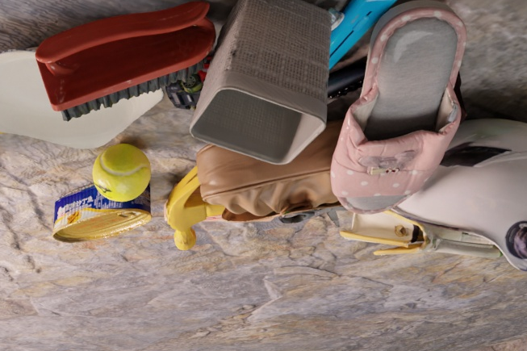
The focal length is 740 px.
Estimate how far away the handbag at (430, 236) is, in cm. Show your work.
Opposite edges: (340, 235), (488, 240)
Real size across the view ~ 18.3 cm
Apparent size = sqrt((488 - 340)**2 + (240 - 235)**2) = 148 px
Distance = focal length * real size / apparent size = 740 * 18.3 / 148 = 91.5 cm
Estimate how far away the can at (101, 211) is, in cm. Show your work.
Opposite edges: (53, 214), (150, 210)
Real size across the view ~ 12.7 cm
Apparent size = sqrt((150 - 53)**2 + (214 - 210)**2) = 97 px
Distance = focal length * real size / apparent size = 740 * 12.7 / 97 = 96.9 cm
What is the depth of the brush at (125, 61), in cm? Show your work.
Opposite edges: (43, 82), (214, 25)
Real size across the view ~ 14.6 cm
Apparent size = sqrt((214 - 43)**2 + (82 - 25)**2) = 180 px
Distance = focal length * real size / apparent size = 740 * 14.6 / 180 = 60.0 cm
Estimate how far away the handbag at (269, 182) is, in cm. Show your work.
Opposite edges: (199, 189), (331, 163)
Real size across the view ~ 15.3 cm
Apparent size = sqrt((331 - 199)**2 + (189 - 163)**2) = 135 px
Distance = focal length * real size / apparent size = 740 * 15.3 / 135 = 83.9 cm
